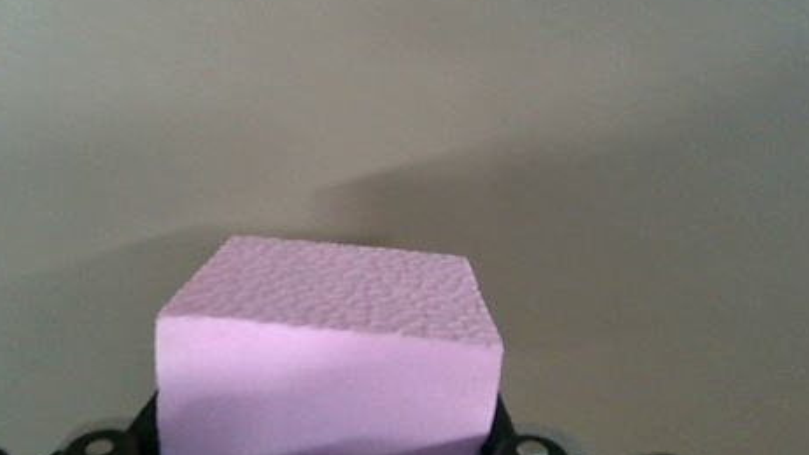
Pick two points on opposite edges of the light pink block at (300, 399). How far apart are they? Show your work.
True span ≈ 5.6 cm
Opposite edges: (158, 399), (496, 399)
Span in the image = 496 − 158 = 338 px
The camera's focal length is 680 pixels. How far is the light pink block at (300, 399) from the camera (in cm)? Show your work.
Distance = focal length × true span ÷ span in the image = 680 × 5.6 ÷ 338 = 11.3 cm
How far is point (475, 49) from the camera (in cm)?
20.8
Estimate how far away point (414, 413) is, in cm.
11.3
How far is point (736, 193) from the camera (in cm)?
22.5
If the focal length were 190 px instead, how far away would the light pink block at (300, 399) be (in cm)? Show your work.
Distance = focal length × true span ÷ span in the image = 190 × 5.6 ÷ 338 = 3.1 cm
